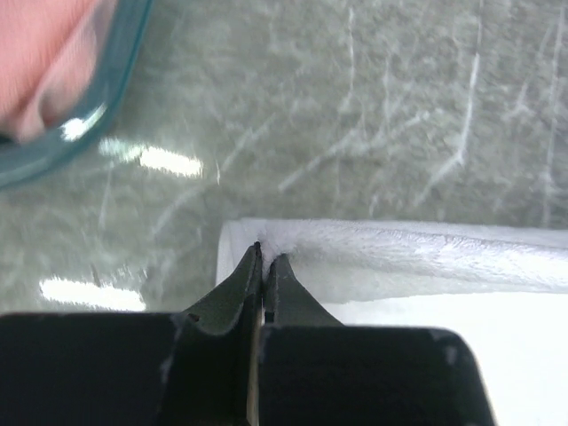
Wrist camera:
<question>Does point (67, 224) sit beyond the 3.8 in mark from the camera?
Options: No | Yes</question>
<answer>Yes</answer>
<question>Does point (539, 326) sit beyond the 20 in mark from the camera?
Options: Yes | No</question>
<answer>No</answer>
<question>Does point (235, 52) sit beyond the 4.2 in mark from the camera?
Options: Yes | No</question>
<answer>Yes</answer>
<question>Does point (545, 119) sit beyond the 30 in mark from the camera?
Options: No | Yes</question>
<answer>No</answer>
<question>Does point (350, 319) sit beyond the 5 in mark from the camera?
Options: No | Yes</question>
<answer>Yes</answer>
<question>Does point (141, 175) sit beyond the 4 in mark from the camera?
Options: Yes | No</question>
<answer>Yes</answer>
